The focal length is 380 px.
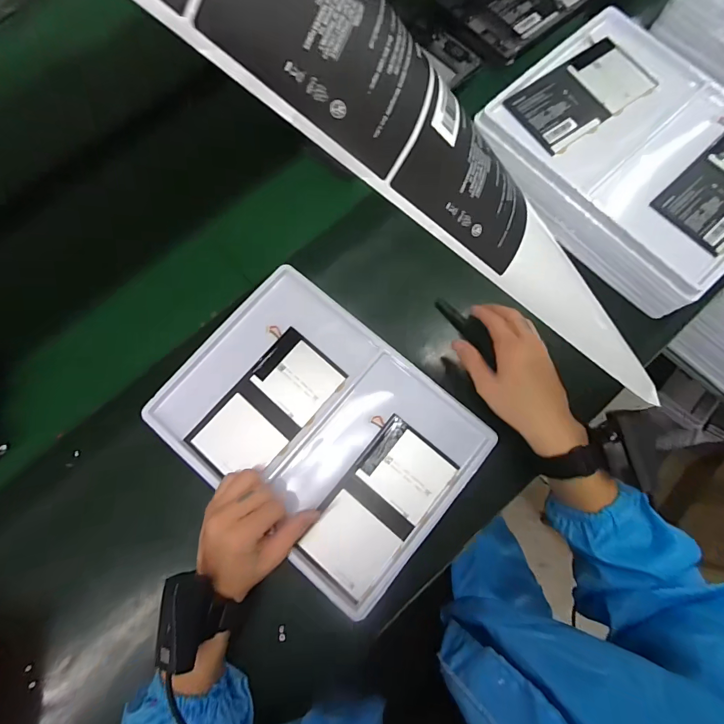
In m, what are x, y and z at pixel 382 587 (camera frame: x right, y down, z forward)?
(0.021, 0.232, 0.393)

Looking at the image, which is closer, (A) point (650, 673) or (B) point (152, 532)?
(A) point (650, 673)

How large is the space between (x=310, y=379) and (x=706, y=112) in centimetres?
57.0

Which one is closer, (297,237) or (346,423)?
(346,423)

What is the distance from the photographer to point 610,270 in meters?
0.467

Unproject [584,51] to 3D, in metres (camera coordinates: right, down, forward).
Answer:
(0.277, -0.387, 0.478)

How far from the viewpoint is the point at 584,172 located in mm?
442

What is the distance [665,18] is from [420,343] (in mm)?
513

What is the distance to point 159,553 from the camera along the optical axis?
49.1 cm

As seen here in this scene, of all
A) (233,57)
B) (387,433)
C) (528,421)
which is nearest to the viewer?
(233,57)

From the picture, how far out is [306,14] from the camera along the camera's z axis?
0.126 metres

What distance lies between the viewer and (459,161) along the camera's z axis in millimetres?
171

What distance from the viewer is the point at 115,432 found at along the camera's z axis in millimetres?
456

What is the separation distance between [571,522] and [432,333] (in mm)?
244

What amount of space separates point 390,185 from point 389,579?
14.95 inches

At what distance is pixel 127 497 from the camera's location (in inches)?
18.56

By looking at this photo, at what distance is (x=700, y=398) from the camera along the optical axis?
81.9 cm

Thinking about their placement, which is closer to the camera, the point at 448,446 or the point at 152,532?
the point at 448,446

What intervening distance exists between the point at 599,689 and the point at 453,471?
20.0 centimetres

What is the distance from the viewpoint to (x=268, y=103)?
0.439 ft

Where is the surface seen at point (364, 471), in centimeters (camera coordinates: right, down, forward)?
(0.3, 11.9, 41.8)

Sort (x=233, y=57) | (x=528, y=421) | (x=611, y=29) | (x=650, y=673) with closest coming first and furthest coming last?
(x=233, y=57), (x=650, y=673), (x=528, y=421), (x=611, y=29)

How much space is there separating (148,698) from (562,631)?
1.196ft
